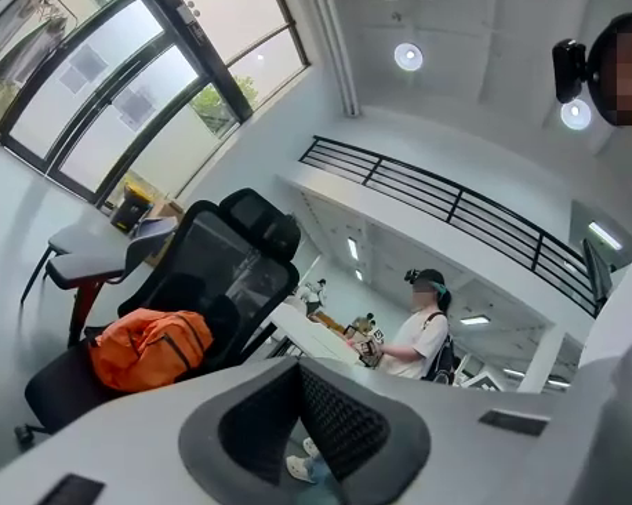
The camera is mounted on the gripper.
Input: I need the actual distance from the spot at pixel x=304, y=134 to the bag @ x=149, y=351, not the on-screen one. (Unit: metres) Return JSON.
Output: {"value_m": 4.34}
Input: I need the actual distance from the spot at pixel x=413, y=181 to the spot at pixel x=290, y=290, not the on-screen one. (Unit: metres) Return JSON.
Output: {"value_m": 3.31}
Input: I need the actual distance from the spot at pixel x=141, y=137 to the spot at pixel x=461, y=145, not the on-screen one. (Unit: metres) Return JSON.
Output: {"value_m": 5.14}
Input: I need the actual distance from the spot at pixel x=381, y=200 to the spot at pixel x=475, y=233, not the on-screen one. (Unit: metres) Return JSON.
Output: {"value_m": 1.56}
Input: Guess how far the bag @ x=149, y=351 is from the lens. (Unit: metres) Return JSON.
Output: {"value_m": 0.42}
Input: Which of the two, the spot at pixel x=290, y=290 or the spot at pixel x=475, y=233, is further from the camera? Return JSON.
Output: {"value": "spot at pixel x=475, y=233"}
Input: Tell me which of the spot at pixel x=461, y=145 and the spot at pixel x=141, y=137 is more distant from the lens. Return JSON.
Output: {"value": "spot at pixel x=461, y=145"}
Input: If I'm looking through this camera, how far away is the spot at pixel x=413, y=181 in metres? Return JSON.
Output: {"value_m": 3.30}
